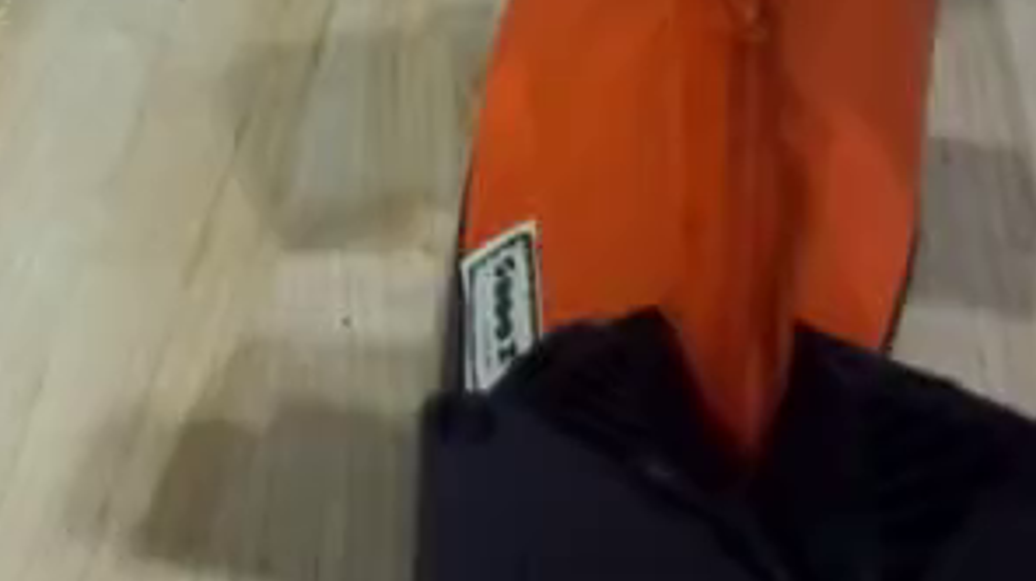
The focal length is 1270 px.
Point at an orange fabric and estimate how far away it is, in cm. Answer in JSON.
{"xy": [708, 71], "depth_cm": 20.3}
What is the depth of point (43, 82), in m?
0.343
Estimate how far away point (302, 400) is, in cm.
28.0
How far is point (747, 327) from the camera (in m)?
0.187
